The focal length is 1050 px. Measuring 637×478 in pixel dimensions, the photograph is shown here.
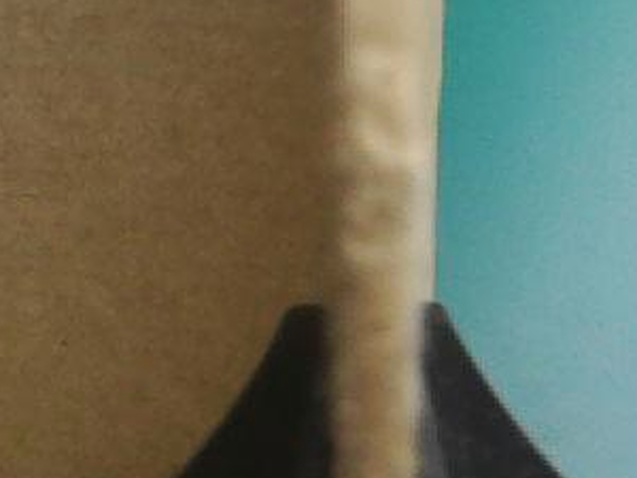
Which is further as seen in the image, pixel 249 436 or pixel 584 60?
pixel 584 60

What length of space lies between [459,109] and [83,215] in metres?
0.41

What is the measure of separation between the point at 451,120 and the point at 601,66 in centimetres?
8.7

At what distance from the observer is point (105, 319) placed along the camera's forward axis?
17.5cm

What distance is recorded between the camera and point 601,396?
18.87 inches

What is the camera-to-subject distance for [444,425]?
93mm

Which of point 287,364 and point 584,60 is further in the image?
point 584,60

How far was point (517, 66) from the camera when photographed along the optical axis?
562 mm

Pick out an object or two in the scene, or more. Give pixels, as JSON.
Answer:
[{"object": "held wall", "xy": [385, 175]}]

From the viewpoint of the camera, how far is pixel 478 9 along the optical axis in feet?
1.91

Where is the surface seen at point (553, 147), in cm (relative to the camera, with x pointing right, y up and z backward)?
(12.1, 4.7, -53.7)

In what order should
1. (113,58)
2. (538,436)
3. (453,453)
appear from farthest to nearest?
(538,436)
(113,58)
(453,453)

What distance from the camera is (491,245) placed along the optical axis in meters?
0.52

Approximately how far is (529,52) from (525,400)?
0.19 metres

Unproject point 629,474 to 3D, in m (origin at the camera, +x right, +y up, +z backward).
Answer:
(0.133, -0.100, -0.463)

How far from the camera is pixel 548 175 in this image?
53.1 centimetres

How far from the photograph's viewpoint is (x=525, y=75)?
1.833 feet
